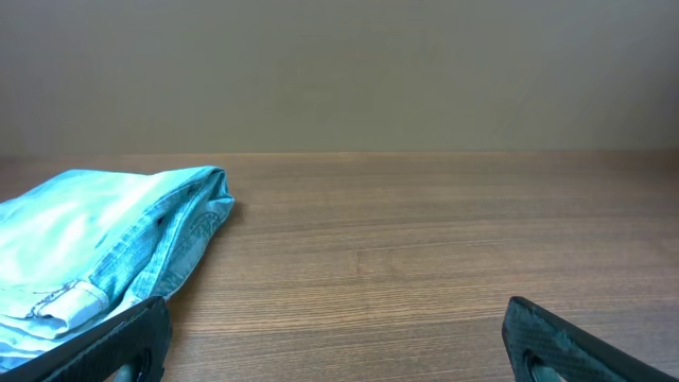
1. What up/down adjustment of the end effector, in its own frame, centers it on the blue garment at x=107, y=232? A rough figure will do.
104 mm down.
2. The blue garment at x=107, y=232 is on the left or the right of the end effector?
Left.
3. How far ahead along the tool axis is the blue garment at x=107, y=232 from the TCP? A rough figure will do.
200 mm.
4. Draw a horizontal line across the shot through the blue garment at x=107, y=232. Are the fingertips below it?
Yes.
